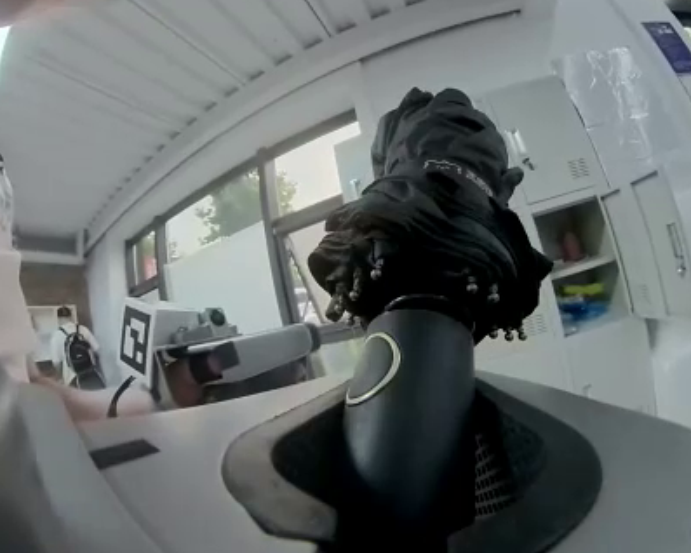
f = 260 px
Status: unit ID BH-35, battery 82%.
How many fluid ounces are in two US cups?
There are 16 US fluid ounces in two US cups.
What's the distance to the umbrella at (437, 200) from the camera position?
It's roughly 0.098 m from the lens.
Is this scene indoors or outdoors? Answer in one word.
Indoors
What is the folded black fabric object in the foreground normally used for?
It is normally used to keep a person dry in the rain.
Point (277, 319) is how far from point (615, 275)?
Roughly 2.049 m in a straight line.
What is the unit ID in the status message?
The unit ID is BH-35.
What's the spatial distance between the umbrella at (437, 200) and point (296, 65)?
Roughly 1.969 m.
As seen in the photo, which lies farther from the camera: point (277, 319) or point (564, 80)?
My answer is point (277, 319).
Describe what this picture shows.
A folded item with a black handle stands upright in the foreground of a white room with windows, cabinets and a robotic-looking device bearing a black and white square marker.
